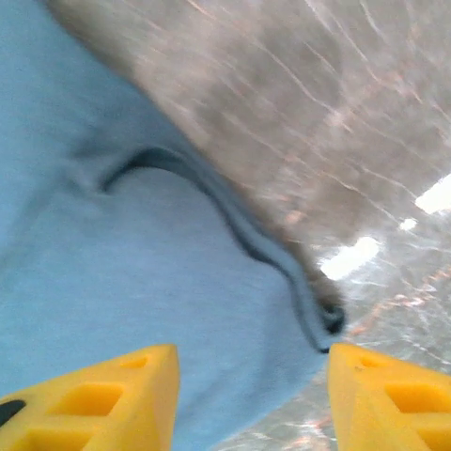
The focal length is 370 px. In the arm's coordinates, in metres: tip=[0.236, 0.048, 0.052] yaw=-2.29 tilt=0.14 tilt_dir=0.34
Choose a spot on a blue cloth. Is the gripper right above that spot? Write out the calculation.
Blue cloth: at (101, 243)
Going straight down, the gripper lands at: (267, 276)
Error right in the picture ≈ -0.061 m
Error up in the picture ≈ 0.010 m
Picture right, in the arm's axes = (cos(yaw), sin(yaw)) = (cos(-2.29), sin(-2.29)) = (-0.659, -0.752)
Picture up, in the arm's axes = (-sin(yaw), cos(yaw)) = (0.752, -0.659)
Move = error right × picture right + error up × picture up = -0.061 × (-0.659, -0.752) + 0.010 × (0.752, -0.659) = (0.048, 0.039) m
New position = tip + move = (0.236, 0.048) + (0.048, 0.039) = (0.284, 0.087) m
Distance to move = √(0.048² + 0.039²) = 0.062 m
Lined up (within 0.02 m)? 0.062 ≥ 0.02, so no
